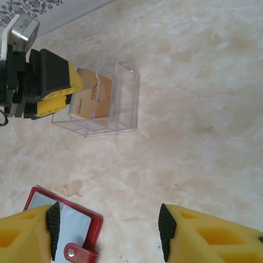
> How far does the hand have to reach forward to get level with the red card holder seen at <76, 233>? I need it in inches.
About 5.7 in, forward only.
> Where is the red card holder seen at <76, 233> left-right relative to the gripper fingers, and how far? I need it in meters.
I'd say 0.045 m to the left.
